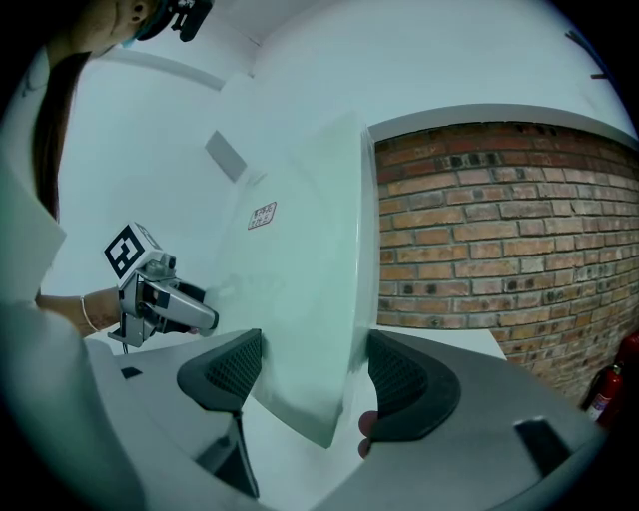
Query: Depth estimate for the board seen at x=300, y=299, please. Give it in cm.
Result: 8.7 centimeters
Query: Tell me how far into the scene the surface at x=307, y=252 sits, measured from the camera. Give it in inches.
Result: 3.8 inches
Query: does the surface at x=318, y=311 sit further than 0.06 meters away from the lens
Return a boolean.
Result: true
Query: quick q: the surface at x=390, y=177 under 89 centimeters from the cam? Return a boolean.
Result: true
